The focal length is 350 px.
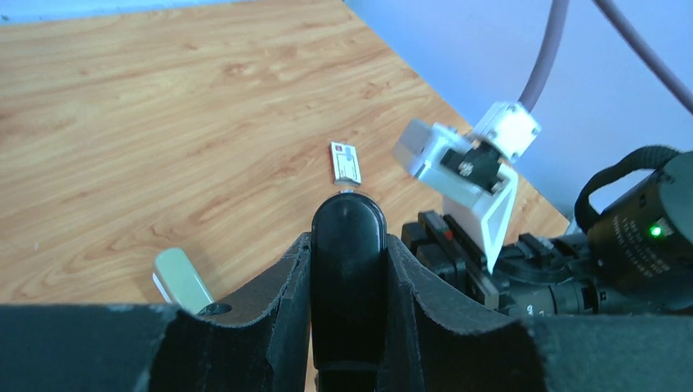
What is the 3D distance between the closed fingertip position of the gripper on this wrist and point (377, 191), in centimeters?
37.7

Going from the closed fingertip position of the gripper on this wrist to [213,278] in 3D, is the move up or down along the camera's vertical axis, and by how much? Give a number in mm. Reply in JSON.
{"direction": "down", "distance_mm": 66}

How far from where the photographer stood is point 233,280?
37.4 centimetres

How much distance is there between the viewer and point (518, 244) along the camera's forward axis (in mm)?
208

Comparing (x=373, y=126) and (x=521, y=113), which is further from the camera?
(x=373, y=126)

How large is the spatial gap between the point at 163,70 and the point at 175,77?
1.8cm

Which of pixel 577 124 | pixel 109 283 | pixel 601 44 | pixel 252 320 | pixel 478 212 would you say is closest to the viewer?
pixel 252 320

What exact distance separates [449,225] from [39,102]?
0.468m

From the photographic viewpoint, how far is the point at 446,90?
785 mm

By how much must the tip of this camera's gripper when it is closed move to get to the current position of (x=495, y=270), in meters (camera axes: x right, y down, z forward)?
(0.078, 0.021, 0.039)

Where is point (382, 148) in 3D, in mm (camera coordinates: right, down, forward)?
(49, -83, 577)

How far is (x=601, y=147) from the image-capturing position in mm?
635

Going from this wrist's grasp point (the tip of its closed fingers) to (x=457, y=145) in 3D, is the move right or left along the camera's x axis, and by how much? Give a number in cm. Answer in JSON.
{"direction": "right", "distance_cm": 4.8}

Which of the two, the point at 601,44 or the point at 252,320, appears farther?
the point at 601,44

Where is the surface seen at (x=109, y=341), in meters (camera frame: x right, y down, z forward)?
(-0.022, 0.013, 0.031)

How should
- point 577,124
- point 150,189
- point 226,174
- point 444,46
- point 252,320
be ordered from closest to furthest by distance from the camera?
1. point 252,320
2. point 150,189
3. point 226,174
4. point 577,124
5. point 444,46

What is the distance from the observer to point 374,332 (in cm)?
12.3

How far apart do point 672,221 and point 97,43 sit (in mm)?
612

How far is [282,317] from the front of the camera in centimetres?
7.8

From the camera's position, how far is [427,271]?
10.4 cm

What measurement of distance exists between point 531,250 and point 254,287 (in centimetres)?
17.1

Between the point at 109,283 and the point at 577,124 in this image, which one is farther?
the point at 577,124

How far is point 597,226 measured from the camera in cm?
18.7

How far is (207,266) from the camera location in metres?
0.371

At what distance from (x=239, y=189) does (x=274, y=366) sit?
1.270ft

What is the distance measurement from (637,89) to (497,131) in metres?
0.604

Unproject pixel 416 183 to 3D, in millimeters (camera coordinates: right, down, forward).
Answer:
(101, -25, 565)
